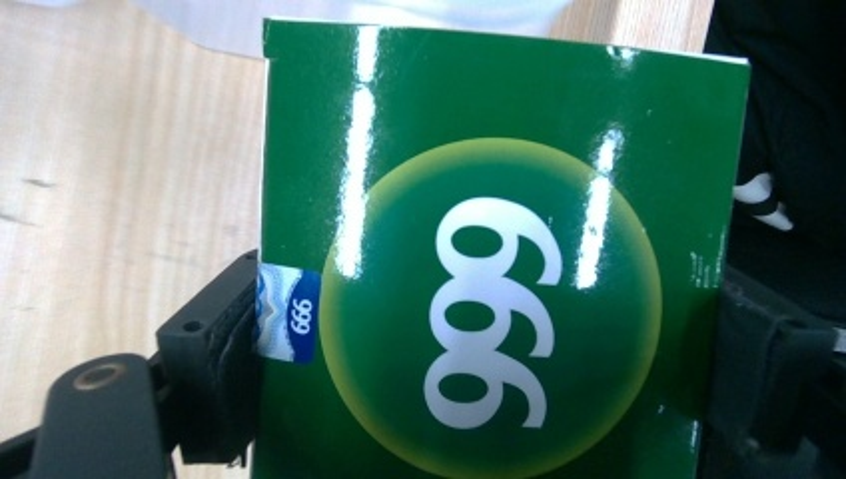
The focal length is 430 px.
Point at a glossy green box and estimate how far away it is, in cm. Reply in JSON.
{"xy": [501, 168], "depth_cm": 7.0}
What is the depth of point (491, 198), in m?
0.070
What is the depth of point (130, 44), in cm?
20.2
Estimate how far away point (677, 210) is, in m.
0.071
